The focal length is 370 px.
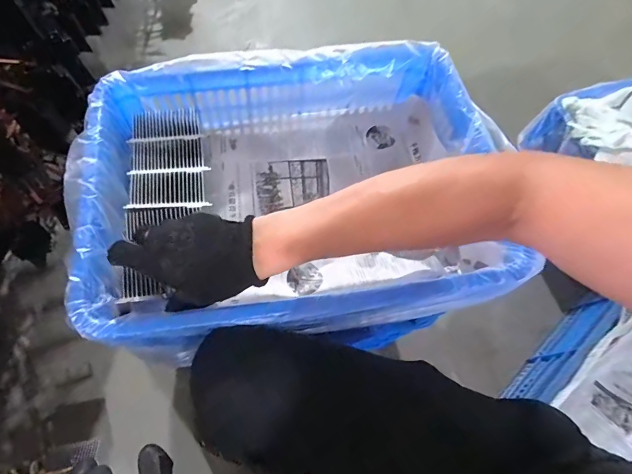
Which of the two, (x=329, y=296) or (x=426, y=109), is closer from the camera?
(x=329, y=296)

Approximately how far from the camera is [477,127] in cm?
47.3

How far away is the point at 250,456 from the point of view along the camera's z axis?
0.374 metres

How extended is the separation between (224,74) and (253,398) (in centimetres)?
41.2

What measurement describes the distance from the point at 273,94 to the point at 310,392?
1.327 ft

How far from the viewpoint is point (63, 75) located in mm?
624

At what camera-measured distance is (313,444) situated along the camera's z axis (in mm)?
386

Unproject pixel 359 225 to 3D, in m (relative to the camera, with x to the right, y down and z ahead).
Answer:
(0.035, -0.010, 0.316)

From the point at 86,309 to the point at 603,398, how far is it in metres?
0.953

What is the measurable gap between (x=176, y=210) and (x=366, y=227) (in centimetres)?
26.3

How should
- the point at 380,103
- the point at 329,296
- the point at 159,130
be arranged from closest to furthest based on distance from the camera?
1. the point at 329,296
2. the point at 159,130
3. the point at 380,103

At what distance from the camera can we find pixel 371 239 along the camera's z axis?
328 millimetres

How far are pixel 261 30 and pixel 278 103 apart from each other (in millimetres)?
923

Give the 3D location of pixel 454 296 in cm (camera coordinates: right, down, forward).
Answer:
(14.1, 6.2, 39.5)

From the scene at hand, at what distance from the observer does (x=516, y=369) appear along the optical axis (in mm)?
904

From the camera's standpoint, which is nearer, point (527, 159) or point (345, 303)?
point (527, 159)

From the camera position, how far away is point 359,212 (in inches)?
12.20

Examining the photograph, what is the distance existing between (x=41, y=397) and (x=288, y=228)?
79.5 centimetres

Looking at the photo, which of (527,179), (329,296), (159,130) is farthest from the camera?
(159,130)

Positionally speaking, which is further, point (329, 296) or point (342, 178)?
point (342, 178)

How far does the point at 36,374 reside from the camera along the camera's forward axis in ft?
2.475

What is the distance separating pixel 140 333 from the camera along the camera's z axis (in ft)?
1.101

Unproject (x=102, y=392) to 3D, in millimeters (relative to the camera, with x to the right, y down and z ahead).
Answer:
(-469, 340, 760)
